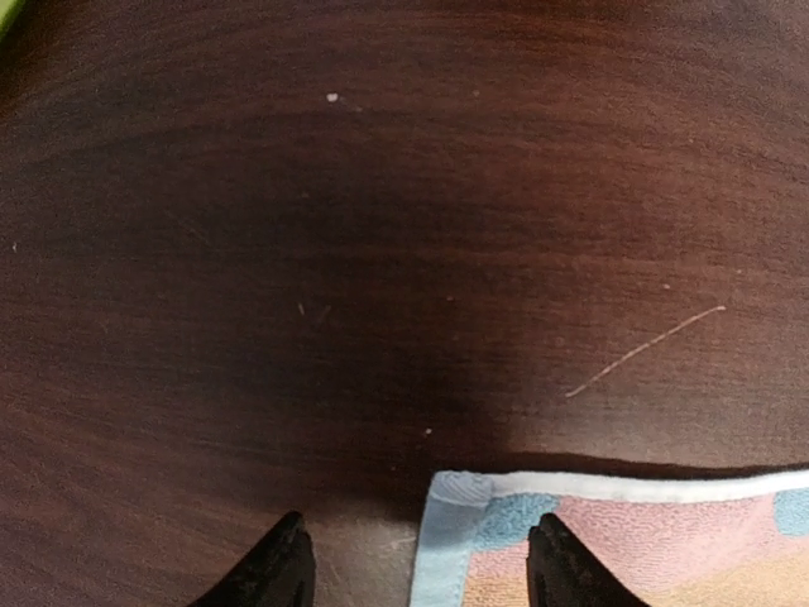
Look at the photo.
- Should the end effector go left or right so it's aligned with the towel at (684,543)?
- right
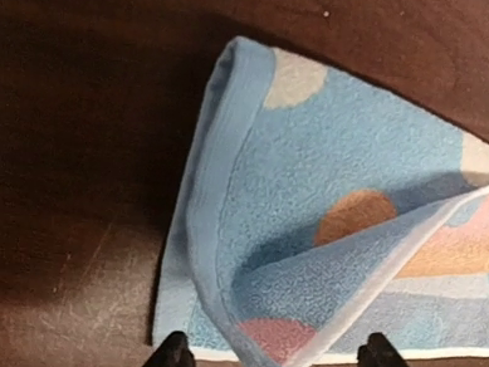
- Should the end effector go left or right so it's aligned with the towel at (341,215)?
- right
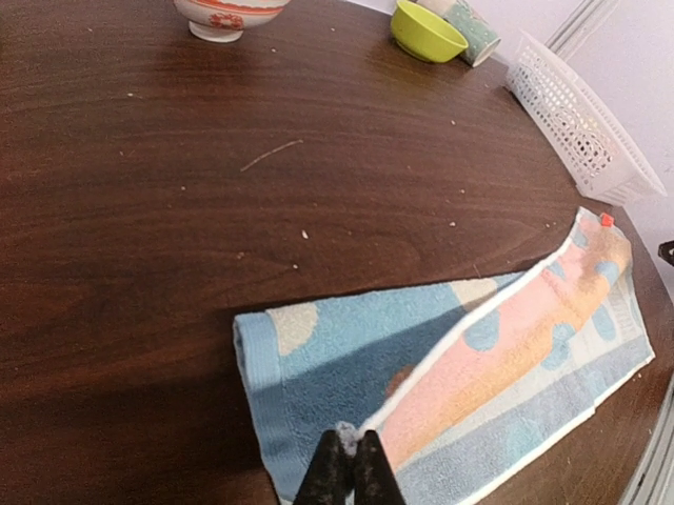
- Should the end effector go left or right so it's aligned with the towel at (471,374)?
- right
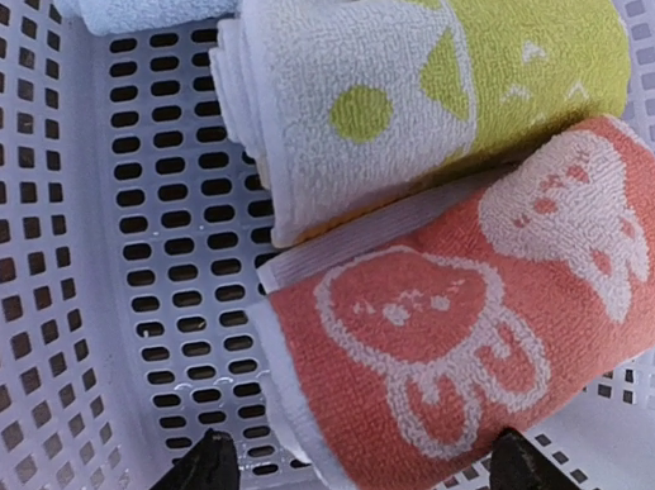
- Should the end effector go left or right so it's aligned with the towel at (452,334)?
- right
